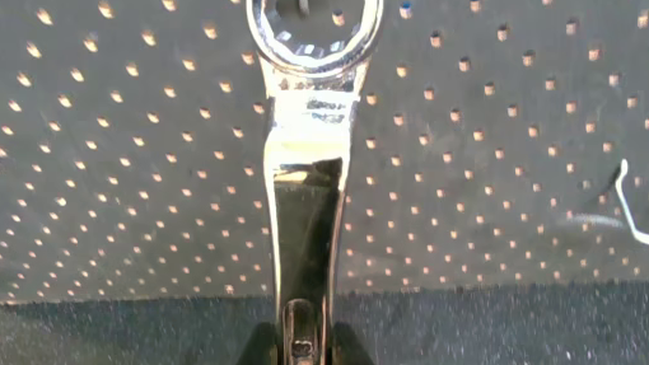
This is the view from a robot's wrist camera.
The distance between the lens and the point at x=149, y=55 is 6.7 inches.
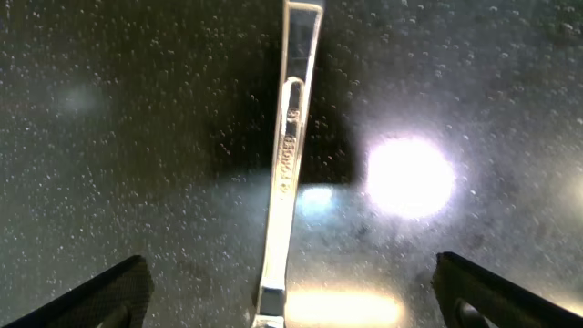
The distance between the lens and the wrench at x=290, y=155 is 5.1 inches.
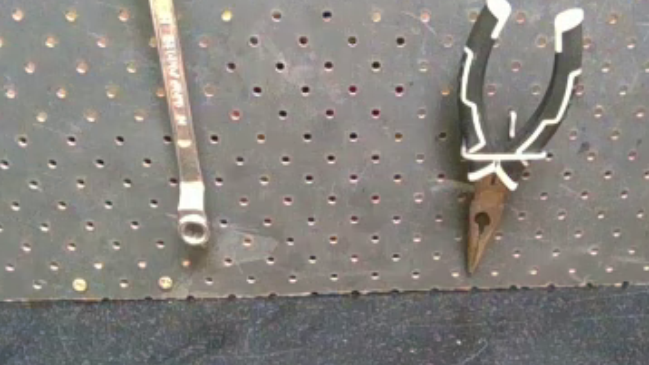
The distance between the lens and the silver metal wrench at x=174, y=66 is 12.5 inches.
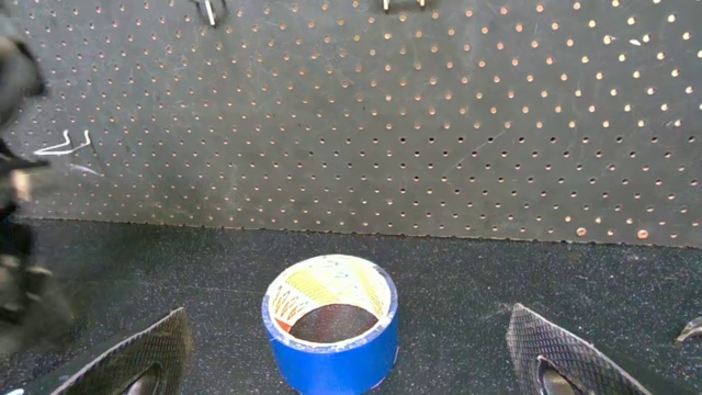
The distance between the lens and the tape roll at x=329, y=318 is 11.4 inches.
